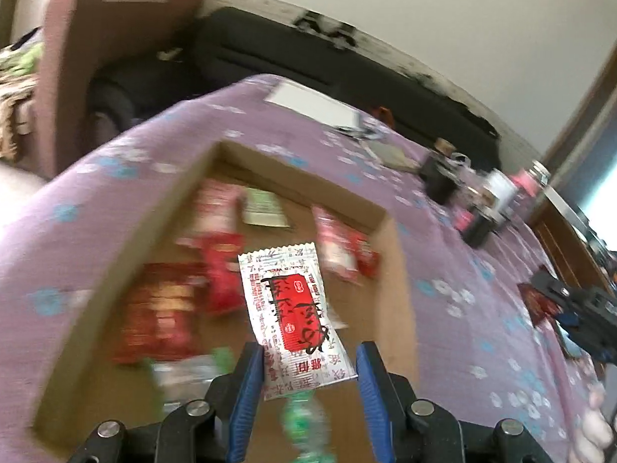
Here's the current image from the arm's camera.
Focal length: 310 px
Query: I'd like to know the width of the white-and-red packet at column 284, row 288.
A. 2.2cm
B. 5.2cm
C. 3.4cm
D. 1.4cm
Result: C. 3.4cm
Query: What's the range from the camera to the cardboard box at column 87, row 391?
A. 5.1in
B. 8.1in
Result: A. 5.1in
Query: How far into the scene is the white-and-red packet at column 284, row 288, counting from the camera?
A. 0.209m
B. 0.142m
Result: B. 0.142m
